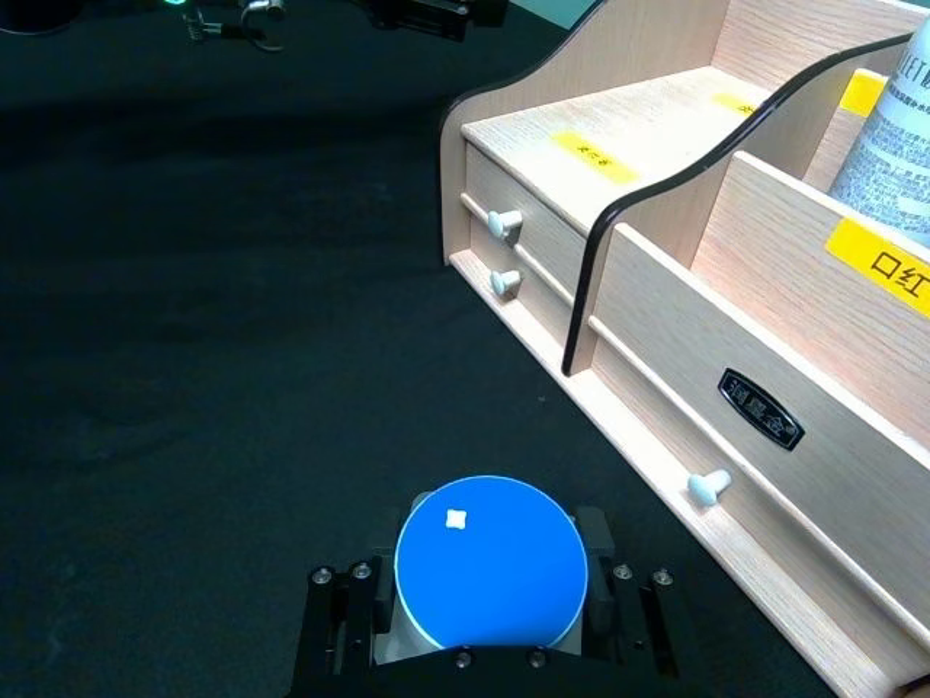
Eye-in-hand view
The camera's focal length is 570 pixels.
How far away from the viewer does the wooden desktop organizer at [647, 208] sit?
About 21.4cm
